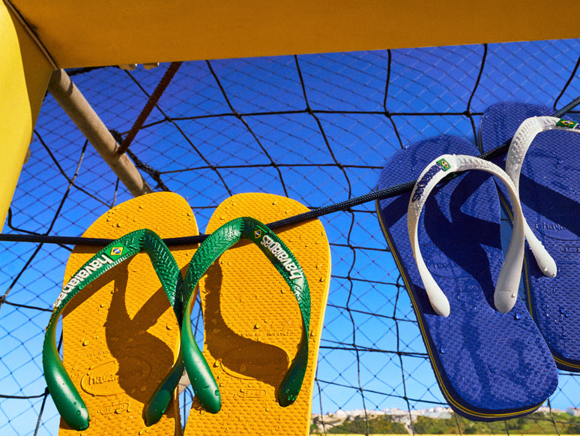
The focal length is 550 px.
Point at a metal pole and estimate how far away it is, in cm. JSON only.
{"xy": [96, 132], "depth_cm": 64.0}
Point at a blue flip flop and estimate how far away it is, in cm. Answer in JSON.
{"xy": [466, 278], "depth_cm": 47.4}
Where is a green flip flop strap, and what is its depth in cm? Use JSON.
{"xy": [76, 286], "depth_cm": 40.0}
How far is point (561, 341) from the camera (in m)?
0.439
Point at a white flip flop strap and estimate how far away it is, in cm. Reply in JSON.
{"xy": [515, 246], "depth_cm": 41.8}
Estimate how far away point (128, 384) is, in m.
0.425
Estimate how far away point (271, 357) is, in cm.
41.5
